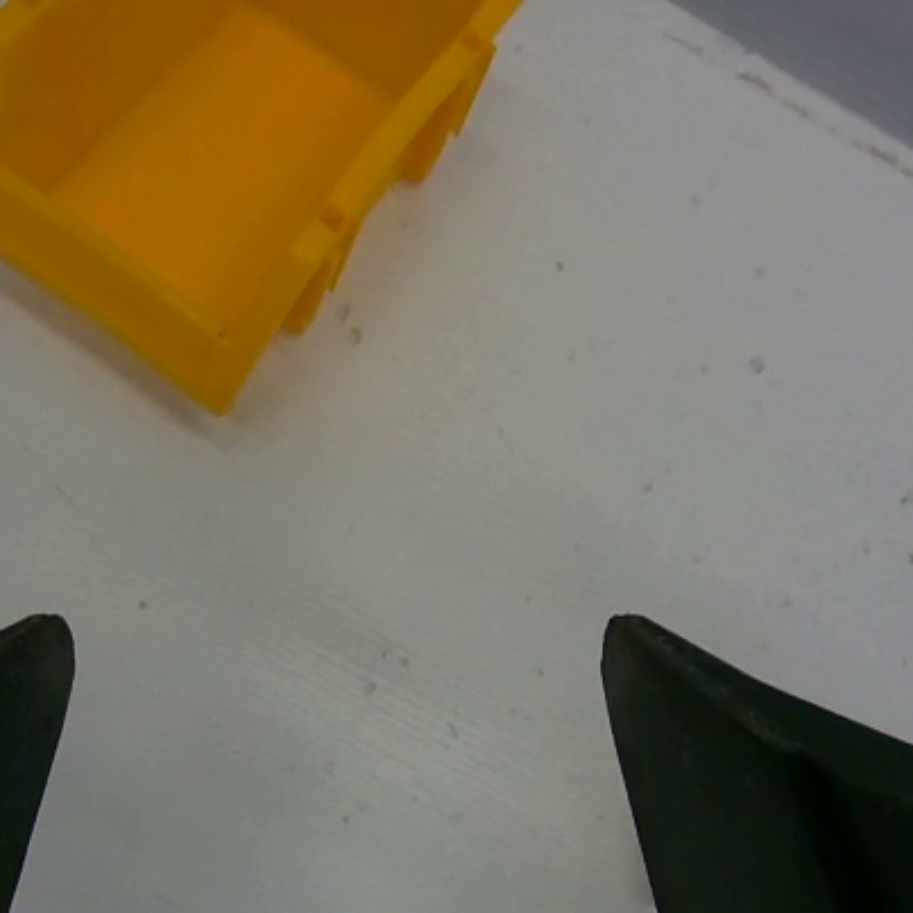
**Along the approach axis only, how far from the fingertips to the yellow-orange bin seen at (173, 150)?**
about 10.5 in

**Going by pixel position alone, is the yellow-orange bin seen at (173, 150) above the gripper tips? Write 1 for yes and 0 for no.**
1

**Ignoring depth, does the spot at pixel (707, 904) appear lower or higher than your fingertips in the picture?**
lower

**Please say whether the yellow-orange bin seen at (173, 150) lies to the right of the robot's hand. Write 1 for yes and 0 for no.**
0

